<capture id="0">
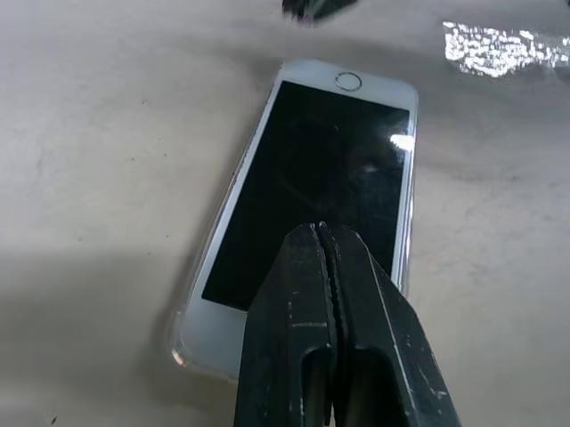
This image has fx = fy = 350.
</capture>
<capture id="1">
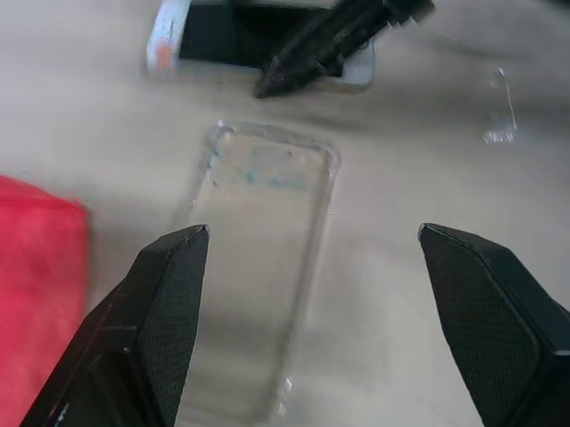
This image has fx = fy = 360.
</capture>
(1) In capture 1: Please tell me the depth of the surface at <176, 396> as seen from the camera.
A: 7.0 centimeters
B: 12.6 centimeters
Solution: A
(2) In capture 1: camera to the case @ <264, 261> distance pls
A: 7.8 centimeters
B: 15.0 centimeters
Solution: B
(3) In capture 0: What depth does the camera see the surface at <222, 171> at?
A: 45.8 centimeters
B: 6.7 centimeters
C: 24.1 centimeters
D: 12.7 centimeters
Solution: D
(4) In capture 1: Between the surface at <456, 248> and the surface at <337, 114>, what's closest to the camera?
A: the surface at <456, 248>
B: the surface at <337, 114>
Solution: A
